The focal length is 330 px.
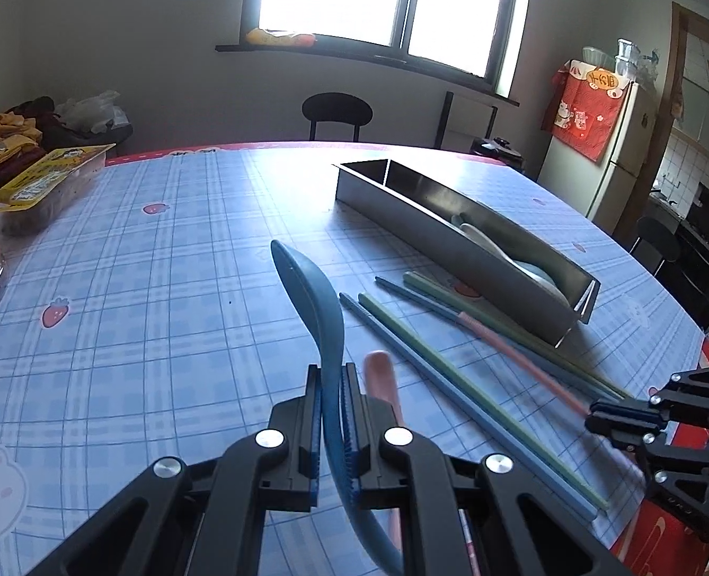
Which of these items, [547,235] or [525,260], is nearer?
[525,260]

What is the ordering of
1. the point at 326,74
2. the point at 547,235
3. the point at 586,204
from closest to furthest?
the point at 547,235, the point at 326,74, the point at 586,204

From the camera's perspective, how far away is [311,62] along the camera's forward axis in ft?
3.345

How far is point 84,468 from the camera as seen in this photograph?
0.096m

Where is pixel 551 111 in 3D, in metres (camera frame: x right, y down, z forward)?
(1.230, -1.078, 1.516)

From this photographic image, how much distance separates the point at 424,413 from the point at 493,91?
1962 millimetres

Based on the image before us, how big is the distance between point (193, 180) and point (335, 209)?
180 millimetres

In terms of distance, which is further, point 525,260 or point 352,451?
point 525,260

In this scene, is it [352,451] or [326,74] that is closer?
[352,451]

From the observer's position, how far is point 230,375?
6.38 inches

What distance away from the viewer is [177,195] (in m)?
0.311

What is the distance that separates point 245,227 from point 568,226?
0.517 m

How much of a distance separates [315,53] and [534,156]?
1545 millimetres

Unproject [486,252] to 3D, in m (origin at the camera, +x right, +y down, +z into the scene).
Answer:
(0.102, -0.028, 0.238)

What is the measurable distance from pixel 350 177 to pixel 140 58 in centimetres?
105.8

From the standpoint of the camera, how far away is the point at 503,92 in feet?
4.856

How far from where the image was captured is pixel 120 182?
1.065ft

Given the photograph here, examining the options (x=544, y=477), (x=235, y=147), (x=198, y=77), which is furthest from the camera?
(x=198, y=77)

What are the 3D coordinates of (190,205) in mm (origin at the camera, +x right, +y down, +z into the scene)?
(-165, -85, 296)

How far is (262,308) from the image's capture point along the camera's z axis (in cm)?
20.5

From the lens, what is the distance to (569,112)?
1.397 meters

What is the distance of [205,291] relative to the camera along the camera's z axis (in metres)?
0.208

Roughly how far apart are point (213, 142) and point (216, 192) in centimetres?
92.1
